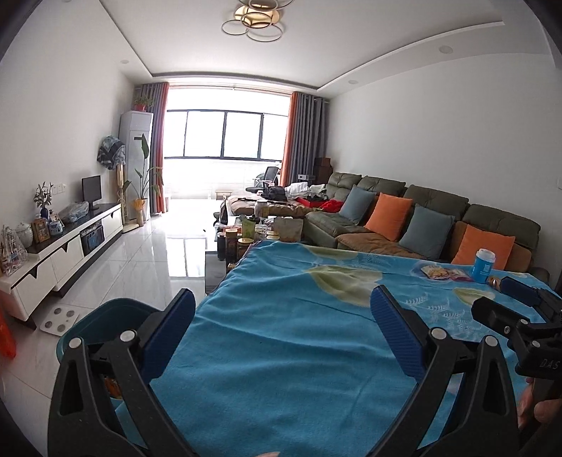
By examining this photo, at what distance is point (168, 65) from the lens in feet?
7.166

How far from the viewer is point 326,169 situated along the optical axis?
3580 mm

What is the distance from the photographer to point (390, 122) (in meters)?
2.251

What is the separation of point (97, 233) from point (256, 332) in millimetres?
2281

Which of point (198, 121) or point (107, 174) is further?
point (198, 121)

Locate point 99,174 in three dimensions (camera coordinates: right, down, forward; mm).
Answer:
(-2253, -654, 1932)

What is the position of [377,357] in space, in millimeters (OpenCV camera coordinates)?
(106, 142, 192)

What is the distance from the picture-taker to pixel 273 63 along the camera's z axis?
2.417m

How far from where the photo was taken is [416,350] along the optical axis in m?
0.060

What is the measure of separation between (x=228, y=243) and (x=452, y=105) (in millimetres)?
2297

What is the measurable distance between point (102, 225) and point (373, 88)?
12.577 ft

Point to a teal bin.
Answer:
(104, 317)

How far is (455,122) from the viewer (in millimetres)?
1357

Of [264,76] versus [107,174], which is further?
[264,76]

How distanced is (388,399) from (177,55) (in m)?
3.371

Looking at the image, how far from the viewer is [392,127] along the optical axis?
2227 millimetres

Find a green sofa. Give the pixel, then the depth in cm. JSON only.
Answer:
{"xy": [437, 207], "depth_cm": 147.5}

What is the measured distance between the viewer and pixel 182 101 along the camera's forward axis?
3597mm

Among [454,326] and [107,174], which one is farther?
[107,174]
